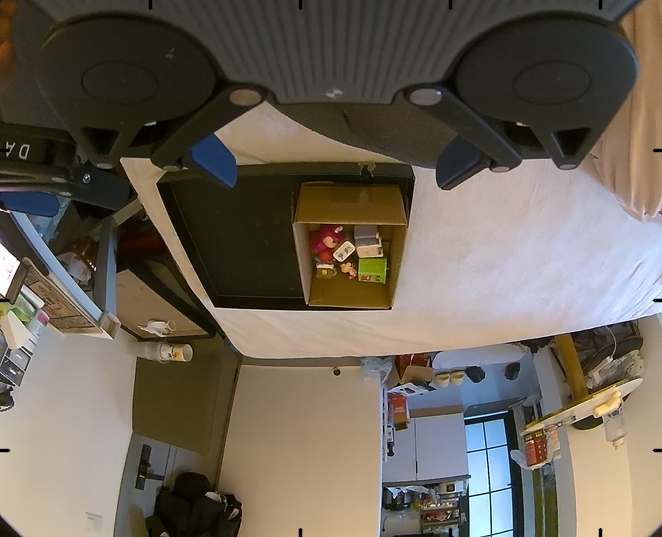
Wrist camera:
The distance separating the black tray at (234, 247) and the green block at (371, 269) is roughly 10 inches.
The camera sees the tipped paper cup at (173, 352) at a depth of 35 inches.
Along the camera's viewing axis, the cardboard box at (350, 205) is 16 inches out.
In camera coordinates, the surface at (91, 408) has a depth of 27 inches.
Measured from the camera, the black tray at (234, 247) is 22 inches away.
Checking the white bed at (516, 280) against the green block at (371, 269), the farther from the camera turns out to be the white bed.
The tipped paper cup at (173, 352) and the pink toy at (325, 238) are 29 inches apart.
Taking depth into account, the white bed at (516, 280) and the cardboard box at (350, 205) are 18 inches apart.
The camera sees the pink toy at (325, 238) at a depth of 19 inches.
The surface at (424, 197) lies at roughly 18 inches from the camera.
